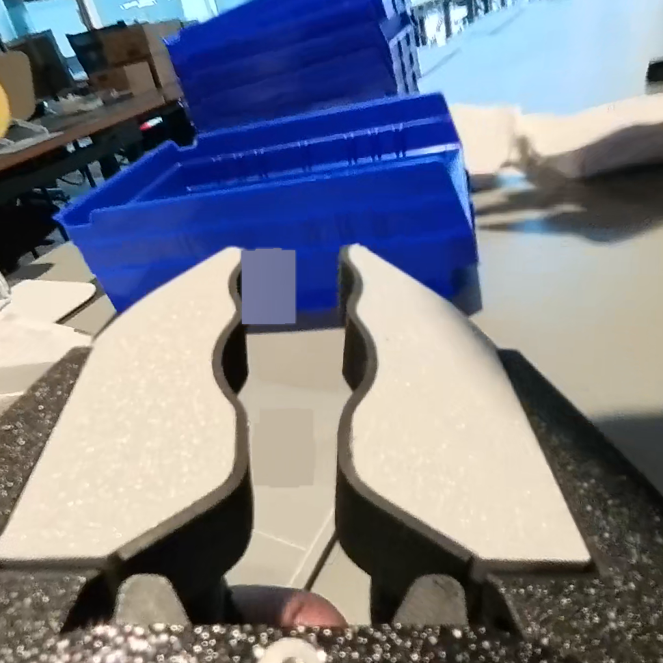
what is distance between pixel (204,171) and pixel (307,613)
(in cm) Looks like 48.6 cm.
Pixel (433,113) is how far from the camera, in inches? Roughly 19.7 in from the viewpoint.
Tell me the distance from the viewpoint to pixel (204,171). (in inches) Roughly 22.1 in.
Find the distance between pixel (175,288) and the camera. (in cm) Its depth is about 10.7 cm.
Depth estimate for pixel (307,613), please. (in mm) Looks like 167 mm.
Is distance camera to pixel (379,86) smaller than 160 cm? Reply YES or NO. YES
